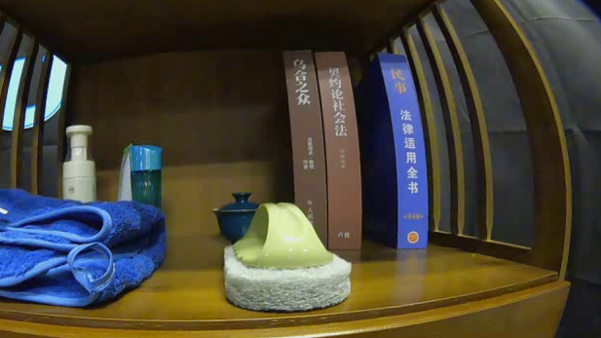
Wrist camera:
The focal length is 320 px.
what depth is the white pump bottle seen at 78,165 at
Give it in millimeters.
It's 320 millimeters away.

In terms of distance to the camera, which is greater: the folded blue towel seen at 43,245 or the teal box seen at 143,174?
That would be the teal box.

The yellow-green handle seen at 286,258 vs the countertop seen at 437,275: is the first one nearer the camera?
Yes.

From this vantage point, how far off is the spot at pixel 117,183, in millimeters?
The spot at pixel 117,183 sits about 437 millimeters away.

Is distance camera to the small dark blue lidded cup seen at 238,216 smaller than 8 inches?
No.

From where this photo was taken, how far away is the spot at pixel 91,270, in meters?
The depth is 0.131 meters.

